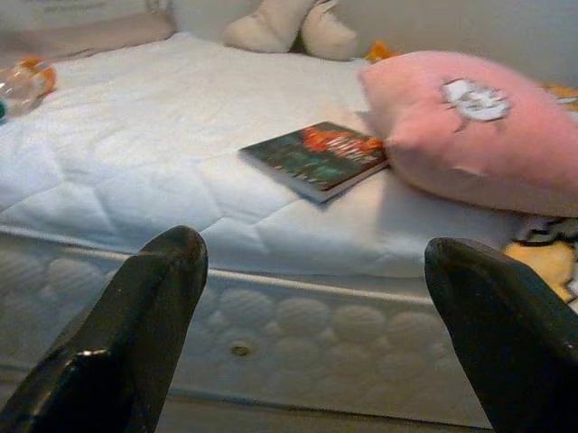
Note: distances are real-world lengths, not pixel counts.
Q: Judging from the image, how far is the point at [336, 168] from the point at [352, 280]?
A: As the crow flies, the point at [336, 168] to the point at [352, 280] is 0.142 meters.
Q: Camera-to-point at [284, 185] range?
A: From where the picture was taken, the point at [284, 185] is about 0.436 meters away.
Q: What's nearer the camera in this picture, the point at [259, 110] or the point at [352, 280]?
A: Checking the point at [259, 110] against the point at [352, 280], the one with less depth is the point at [352, 280].
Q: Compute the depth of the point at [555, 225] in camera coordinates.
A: The point at [555, 225] appears at a camera distance of 0.407 meters.
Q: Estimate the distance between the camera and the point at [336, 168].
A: Measured from the camera, the point at [336, 168] is 0.462 meters away.
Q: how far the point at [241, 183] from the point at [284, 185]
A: The vector from the point at [241, 183] to the point at [284, 185] has a length of 0.052 meters.
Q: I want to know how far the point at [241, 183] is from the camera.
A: The picture puts the point at [241, 183] at a depth of 0.437 meters.
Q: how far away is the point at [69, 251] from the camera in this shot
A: Seen from the camera, the point at [69, 251] lies at a depth of 0.421 meters.
